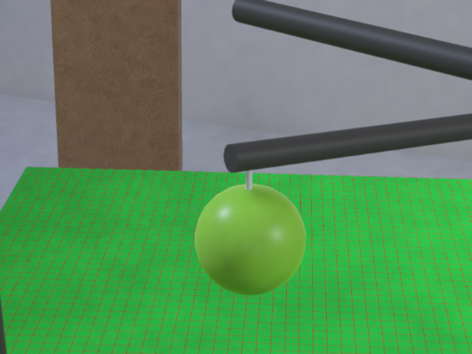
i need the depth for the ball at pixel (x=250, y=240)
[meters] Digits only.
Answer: 0.445
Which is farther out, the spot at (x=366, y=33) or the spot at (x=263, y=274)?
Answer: spot at (x=366, y=33)
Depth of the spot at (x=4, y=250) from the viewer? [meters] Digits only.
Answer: 0.924
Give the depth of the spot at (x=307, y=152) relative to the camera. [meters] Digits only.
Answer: 0.459
